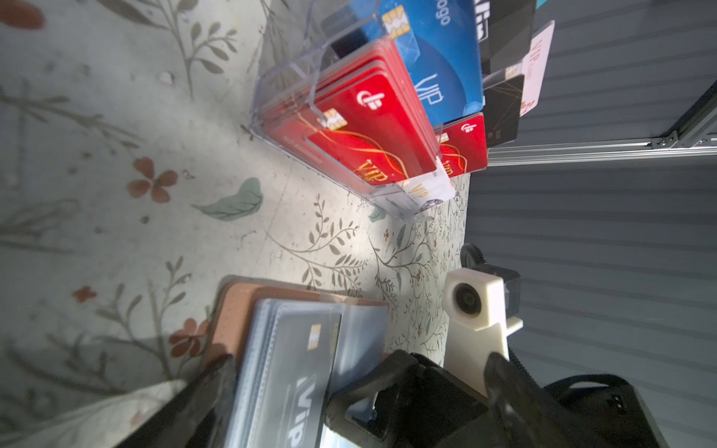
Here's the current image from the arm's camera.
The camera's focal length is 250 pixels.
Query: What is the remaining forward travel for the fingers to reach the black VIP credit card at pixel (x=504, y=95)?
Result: It's 129 millimetres.
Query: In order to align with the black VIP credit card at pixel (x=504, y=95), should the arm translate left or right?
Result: From what I can see, right.
